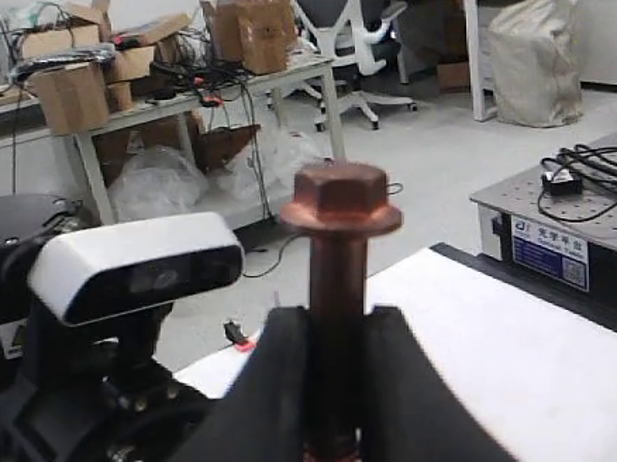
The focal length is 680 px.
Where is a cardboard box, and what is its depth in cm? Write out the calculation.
Pixel: (69, 92)
Edges: (64, 68), (78, 131)
Apparent size = sqrt((78 - 64)**2 + (131 - 68)**2) = 65 px
Real size ~ 21.9 cm
Distance = focal length * real size / apparent size = 680 * 21.9 / 65 = 229.1 cm
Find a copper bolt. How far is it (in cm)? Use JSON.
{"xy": [340, 207], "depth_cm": 9.6}
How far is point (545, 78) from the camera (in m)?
3.626
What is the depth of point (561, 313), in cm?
77.2
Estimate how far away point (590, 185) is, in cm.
93.6
